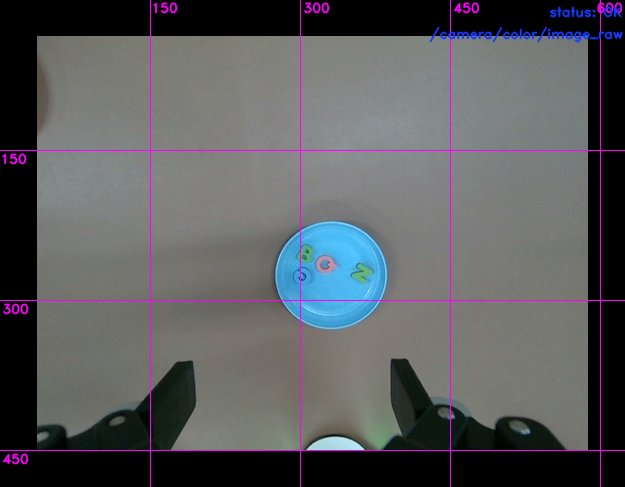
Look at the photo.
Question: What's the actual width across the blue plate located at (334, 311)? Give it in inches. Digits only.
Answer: 7.8

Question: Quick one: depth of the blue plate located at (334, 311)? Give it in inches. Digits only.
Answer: 24.4

